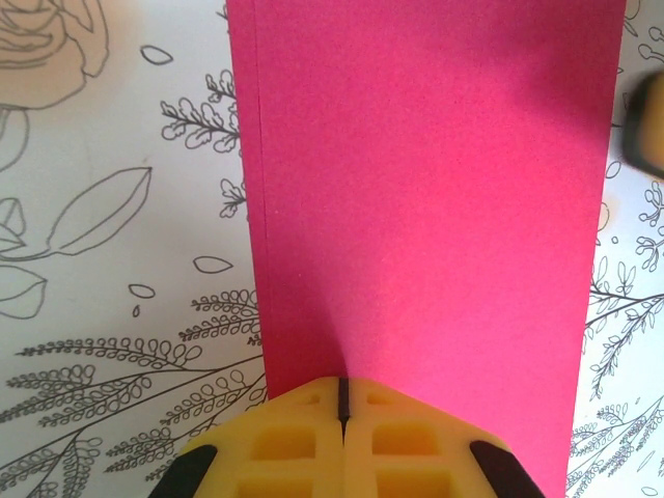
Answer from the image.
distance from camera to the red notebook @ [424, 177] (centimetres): 9.0
